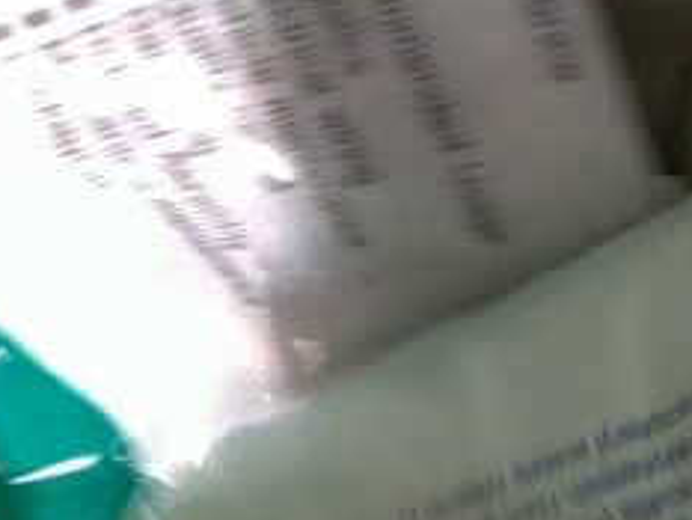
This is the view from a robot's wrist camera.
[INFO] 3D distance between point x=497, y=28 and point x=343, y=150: 17 mm
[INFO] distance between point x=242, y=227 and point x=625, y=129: 35 mm
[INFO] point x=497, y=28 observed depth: 75 mm
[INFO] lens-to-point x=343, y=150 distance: 83 mm
